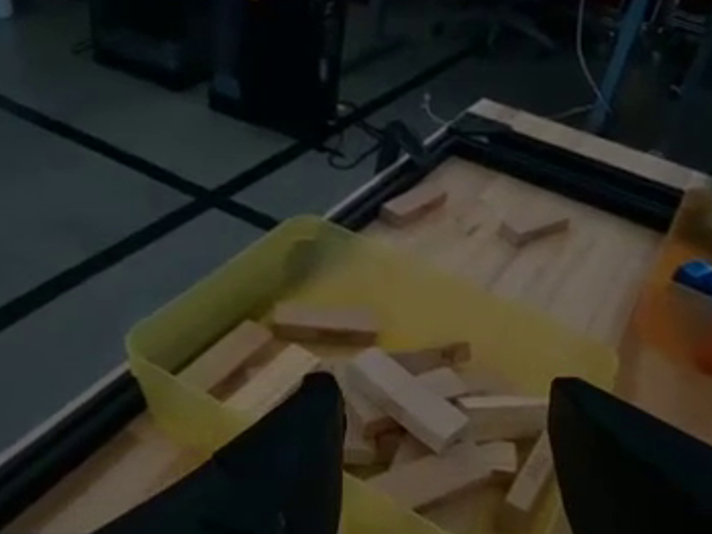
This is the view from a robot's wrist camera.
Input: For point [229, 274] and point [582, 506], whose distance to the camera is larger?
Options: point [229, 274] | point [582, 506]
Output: point [229, 274]
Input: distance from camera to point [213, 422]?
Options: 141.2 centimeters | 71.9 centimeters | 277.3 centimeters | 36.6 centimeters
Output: 36.6 centimeters
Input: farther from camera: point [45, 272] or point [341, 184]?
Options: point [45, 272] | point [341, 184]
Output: point [341, 184]
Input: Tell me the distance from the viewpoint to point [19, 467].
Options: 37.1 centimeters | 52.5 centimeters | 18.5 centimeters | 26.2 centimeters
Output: 37.1 centimeters
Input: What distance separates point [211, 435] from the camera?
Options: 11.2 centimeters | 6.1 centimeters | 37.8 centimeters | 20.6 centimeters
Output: 37.8 centimeters
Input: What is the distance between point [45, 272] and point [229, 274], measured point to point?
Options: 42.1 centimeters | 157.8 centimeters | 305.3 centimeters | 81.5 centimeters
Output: 157.8 centimeters
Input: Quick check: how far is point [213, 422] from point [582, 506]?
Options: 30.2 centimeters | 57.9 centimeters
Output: 30.2 centimeters
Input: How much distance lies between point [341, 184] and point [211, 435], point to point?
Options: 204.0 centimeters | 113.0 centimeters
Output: 204.0 centimeters
